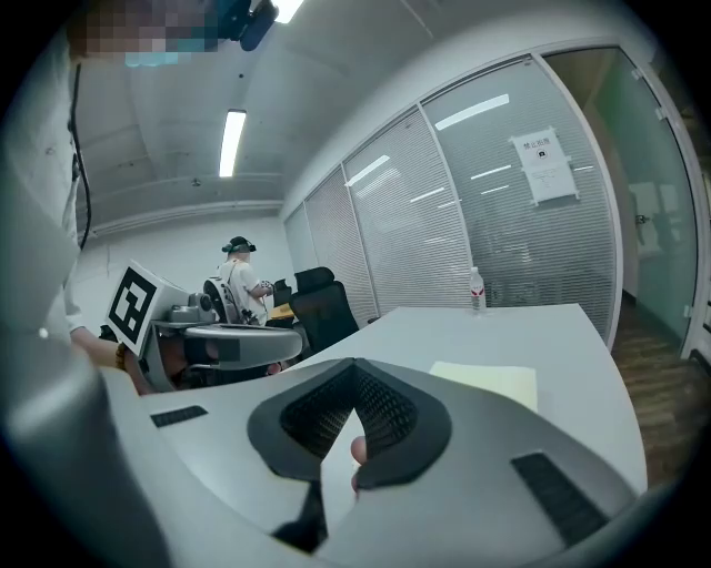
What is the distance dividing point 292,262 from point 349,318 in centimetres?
283.8

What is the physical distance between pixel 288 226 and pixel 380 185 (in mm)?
2613

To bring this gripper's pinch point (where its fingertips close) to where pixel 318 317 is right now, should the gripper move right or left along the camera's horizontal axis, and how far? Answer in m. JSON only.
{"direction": "left", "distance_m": 0.277}

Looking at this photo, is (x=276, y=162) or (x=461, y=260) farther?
(x=276, y=162)

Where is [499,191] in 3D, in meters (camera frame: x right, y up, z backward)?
(0.986, 0.628, -0.874)

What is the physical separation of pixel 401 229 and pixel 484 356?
1.36 m

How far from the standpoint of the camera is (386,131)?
135.5cm

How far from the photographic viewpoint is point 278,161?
278.2cm

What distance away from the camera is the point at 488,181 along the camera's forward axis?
2.972 feet

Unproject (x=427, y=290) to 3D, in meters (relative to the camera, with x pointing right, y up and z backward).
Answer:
(0.661, -0.075, -1.508)

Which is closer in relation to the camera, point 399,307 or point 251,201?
point 399,307

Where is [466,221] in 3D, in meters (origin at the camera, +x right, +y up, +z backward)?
(0.830, 0.461, -1.108)

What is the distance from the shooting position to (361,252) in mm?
2030

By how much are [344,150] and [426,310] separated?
6.895ft

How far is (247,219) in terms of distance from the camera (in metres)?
3.25

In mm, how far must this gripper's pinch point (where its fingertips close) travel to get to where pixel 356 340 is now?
716

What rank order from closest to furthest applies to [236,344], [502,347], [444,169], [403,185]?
1. [236,344]
2. [502,347]
3. [444,169]
4. [403,185]

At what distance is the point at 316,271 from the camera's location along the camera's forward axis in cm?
135.0

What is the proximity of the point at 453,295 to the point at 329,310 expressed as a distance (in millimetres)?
1048

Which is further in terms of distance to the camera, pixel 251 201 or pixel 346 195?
pixel 251 201

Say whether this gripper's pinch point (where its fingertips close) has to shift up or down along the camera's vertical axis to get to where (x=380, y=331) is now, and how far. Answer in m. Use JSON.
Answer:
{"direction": "down", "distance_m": 0.194}

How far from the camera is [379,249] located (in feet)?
5.97

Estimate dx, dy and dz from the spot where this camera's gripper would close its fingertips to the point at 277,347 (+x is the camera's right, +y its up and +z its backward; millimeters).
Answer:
(-63, -5, -29)

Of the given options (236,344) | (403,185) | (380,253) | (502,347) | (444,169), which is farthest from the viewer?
(380,253)

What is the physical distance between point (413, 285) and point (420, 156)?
3.886 ft

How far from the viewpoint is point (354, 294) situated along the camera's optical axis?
7.586ft

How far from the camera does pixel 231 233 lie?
304.4 cm
